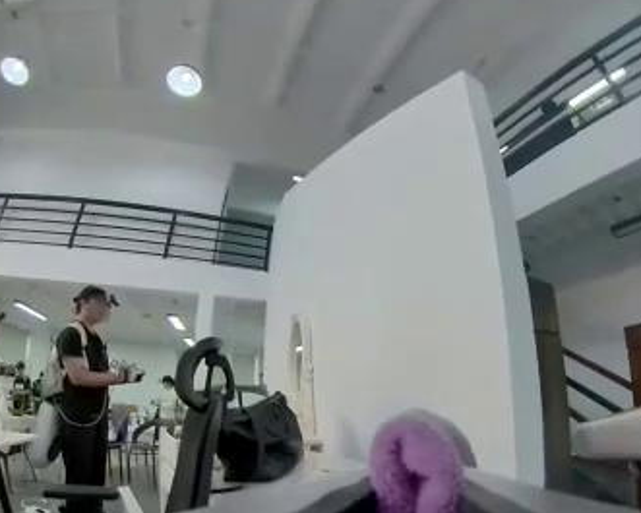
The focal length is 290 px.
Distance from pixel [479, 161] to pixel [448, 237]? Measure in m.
0.221

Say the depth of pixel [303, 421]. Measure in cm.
153.5

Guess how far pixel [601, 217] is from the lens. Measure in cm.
200.7

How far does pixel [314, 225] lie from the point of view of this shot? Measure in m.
2.264

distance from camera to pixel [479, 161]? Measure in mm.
698

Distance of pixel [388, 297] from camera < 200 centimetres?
Yep

